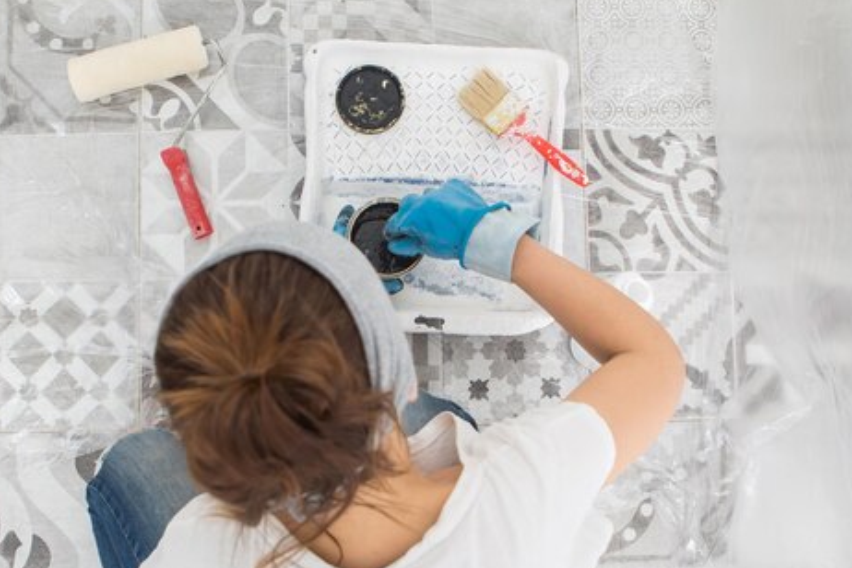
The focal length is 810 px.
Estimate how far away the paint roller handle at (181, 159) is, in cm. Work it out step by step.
Edge pixels: (210, 42), (194, 240)
True size parallel to the image plane ≈ 24.1 cm
Size in the image = √((210 - 194)² + (240 - 42)²) = 199 px
Depth = focal length · true size / size in the image = 810 · 24.1 / 199 = 98.1 cm
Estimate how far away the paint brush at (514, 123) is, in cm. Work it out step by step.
Edge pixels: (472, 76), (584, 188)
True size parallel to the image plane ≈ 18.1 cm
Size in the image = √((584 - 472)² + (188 - 76)²) = 158 px
Depth = focal length · true size / size in the image = 810 · 18.1 / 158 = 92.8 cm
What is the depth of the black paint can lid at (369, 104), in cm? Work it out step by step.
Edge pixels: (334, 99), (405, 99)
True size parallel to the image plane ≈ 8.1 cm
Size in the image = 405 - 334 = 71 px
Depth = focal length · true size / size in the image = 810 · 8.1 / 71 = 92.4 cm
